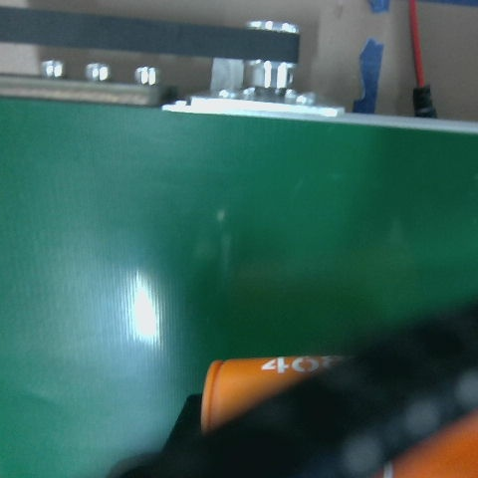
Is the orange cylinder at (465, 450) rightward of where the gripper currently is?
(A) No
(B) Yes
B
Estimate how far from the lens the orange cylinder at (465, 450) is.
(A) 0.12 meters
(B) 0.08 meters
A
